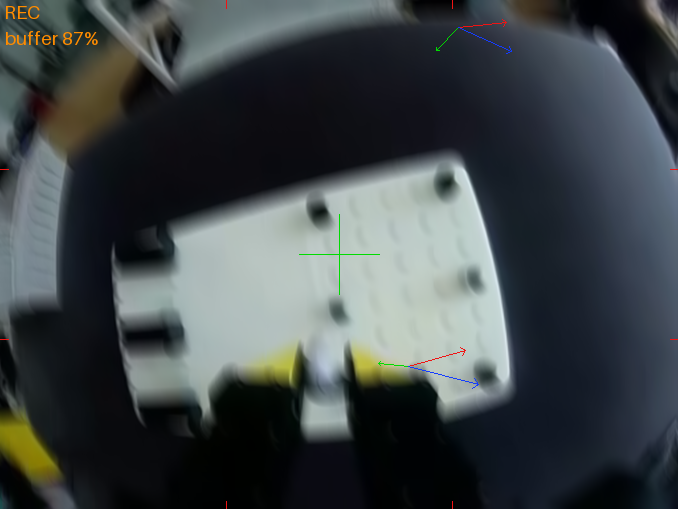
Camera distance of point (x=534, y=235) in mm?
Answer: Approx. 157 millimetres.
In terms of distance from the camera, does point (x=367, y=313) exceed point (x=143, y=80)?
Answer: Nope.
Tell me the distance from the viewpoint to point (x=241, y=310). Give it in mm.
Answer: Approx. 172 millimetres.
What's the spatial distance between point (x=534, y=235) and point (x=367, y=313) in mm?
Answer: Approx. 126 millimetres.
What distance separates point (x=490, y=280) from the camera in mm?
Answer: Approx. 154 millimetres.
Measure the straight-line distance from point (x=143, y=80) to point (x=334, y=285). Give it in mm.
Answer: Approx. 1760 millimetres.
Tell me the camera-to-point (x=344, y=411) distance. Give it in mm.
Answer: Approx. 154 millimetres.
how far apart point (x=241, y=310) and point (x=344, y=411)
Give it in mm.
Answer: Approx. 92 millimetres.
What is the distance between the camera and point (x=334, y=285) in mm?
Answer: Approx. 167 millimetres.
